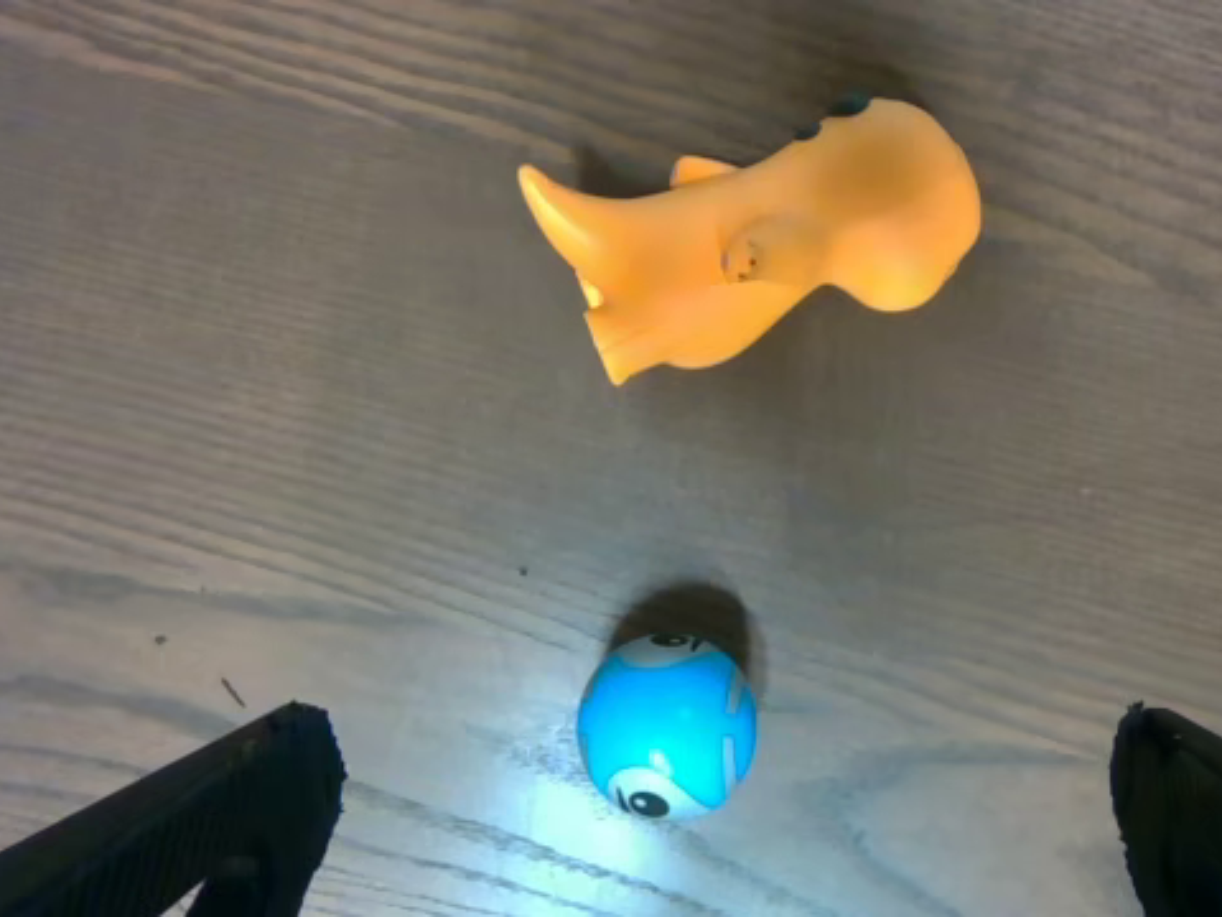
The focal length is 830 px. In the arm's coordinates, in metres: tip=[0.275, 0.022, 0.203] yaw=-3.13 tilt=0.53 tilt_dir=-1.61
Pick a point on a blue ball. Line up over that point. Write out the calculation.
Blue ball: at (668, 704)
Where the gripper would land: (695, 595)
Error right in the image ≈ -0.009 m
Error up in the image ≈ -0.028 m
Image right, in the arm's axes = (cos(yaw), sin(yaw)) = (cos(-3.13), sin(-3.13)) = (-1.000, -0.012)
Image up, in the arm's axes = (-sin(yaw), cos(yaw)) = (0.012, -1.000)
Move = error right × image right + error up × image up = -0.009 × (-1.000, -0.012) + (-0.028) × (0.012, -1.000) = (0.009, 0.028) m
Goal = tip + move = (0.275, 0.022) + (0.009, 0.028) = (0.284, 0.050) m
Length of the move = √(0.009² + 0.028²) = 0.029 m
Lined up before the move (within 0.02 m)? 0.029 ≥ 0.02, so no
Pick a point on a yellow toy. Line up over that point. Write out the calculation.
Yellow toy: at (696, 258)
Where the gripper would land: (695, 595)
Error right in the image ≈ -0.002 m
Error up in the image ≈ 0.107 m
Image right, in the arm's axes = (cos(yaw), sin(yaw)) = (cos(-3.13), sin(-3.13)) = (-1.000, -0.012)
Image up, in the arm's axes = (-sin(yaw), cos(yaw)) = (0.012, -1.000)
Move = error right × image right + error up × image up = -0.002 × (-1.000, -0.012) + 0.107 × (0.012, -1.000) = (0.003, -0.107) m
Goal = tip + move = (0.275, 0.022) + (0.003, -0.107) = (0.278, -0.085) m
Length of the move = √(0.003² + (-0.107)²) = 0.107 m
Lined up before the move (within 0.02 m)? 0.107 ≥ 0.02, so no
